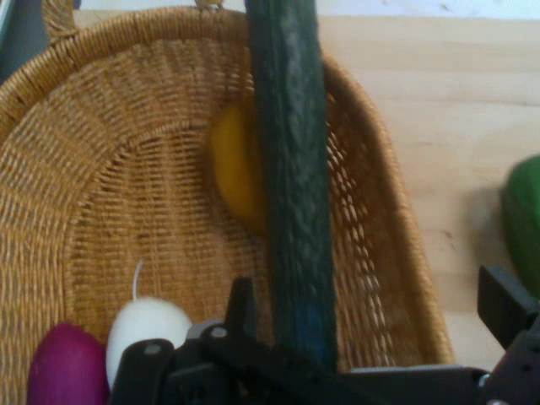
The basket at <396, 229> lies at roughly 25 cm from the camera.
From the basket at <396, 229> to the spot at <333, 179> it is 7 cm.
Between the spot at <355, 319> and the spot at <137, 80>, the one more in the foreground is the spot at <355, 319>.
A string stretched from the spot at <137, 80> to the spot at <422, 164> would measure 20 cm.
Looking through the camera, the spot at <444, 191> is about 34 cm away.
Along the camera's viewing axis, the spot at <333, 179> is 31 cm out.
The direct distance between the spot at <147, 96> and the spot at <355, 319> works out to 20 cm.
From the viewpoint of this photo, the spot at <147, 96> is 34 cm away.
